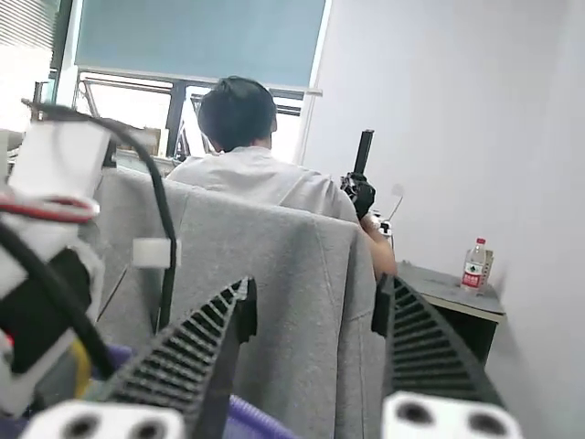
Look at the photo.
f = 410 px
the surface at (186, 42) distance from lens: 7.9 feet.
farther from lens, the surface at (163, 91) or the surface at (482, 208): The surface at (163, 91).
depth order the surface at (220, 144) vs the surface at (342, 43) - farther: The surface at (342, 43).
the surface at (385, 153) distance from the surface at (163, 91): 4.6 feet.
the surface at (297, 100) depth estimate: 7.0 feet.
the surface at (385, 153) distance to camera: 6.4 feet.
